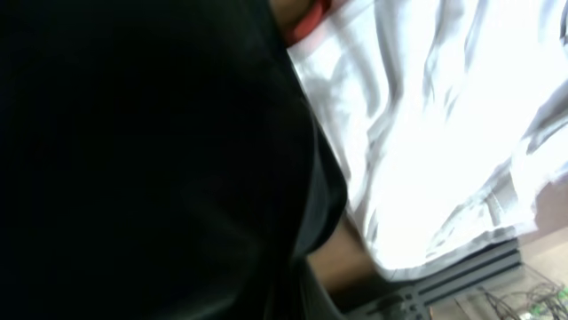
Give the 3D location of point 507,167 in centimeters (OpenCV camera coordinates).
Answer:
(18.1, 0.7, 22.9)

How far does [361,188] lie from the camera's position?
20.2cm

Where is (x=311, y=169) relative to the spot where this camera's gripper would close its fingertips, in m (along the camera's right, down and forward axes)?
(0.019, -0.028, 0.087)

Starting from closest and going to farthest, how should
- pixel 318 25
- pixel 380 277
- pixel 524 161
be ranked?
1. pixel 318 25
2. pixel 524 161
3. pixel 380 277

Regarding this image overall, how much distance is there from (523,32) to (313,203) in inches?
6.74

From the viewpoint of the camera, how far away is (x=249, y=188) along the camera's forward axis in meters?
0.193

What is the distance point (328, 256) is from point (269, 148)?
0.138m

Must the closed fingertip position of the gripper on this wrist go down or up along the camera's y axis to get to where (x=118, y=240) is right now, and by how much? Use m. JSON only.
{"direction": "down", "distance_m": 0.022}

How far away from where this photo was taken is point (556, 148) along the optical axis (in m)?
0.226

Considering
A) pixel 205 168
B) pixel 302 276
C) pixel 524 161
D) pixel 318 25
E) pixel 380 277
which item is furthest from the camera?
pixel 380 277

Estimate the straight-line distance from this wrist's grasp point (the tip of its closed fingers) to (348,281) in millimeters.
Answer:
215

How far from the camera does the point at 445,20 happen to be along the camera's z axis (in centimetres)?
16.3

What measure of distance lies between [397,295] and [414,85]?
0.637ft

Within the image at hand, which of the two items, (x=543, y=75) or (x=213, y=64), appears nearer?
(x=213, y=64)

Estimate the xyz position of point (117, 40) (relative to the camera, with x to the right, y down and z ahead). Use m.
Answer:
(-0.089, -0.065, 0.156)

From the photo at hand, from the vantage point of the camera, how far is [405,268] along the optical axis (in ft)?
0.808

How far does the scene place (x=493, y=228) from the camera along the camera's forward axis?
243mm

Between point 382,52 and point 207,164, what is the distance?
0.126 m

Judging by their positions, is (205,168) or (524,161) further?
(524,161)

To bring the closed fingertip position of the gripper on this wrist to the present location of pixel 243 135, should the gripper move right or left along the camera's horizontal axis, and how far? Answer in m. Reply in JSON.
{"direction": "left", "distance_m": 0.024}

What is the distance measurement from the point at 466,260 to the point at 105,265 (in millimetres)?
297

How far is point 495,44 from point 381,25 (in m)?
0.077

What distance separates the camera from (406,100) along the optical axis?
0.557ft

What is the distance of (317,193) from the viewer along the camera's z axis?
19.0cm

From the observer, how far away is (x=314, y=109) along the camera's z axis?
18.1cm

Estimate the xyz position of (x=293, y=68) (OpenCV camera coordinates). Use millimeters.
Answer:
(7, -54, 171)

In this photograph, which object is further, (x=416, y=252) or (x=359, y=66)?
(x=416, y=252)
